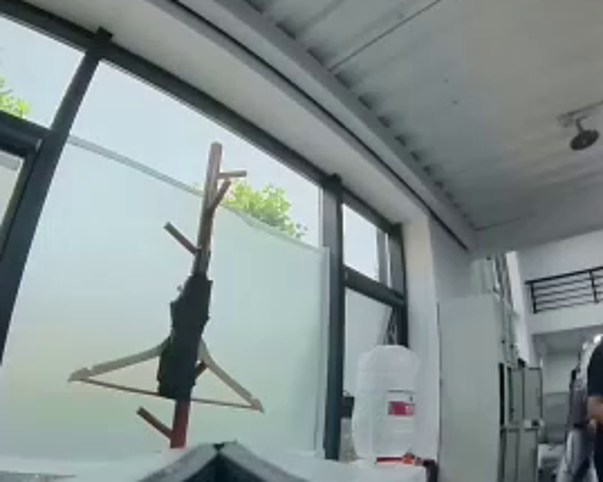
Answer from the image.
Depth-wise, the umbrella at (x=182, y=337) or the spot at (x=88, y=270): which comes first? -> the umbrella at (x=182, y=337)
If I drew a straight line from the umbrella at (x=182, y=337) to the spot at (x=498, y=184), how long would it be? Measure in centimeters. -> 318.5cm
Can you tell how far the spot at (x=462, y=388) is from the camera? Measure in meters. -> 2.241m
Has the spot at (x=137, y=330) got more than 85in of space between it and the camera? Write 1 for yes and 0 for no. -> 0
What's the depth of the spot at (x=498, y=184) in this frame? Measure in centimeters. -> 298.0cm
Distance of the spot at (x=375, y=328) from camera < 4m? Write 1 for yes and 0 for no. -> 1
